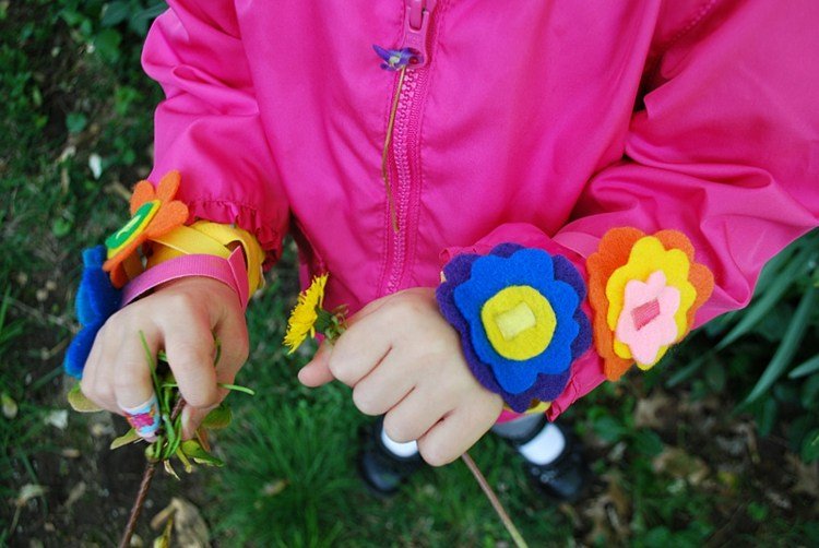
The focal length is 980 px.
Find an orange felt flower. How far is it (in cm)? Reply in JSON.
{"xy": [624, 264], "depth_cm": 41.0}
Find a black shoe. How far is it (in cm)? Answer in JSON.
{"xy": [559, 469], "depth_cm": 72.3}
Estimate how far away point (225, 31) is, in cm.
46.0
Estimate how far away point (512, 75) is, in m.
0.410
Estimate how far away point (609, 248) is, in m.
0.410
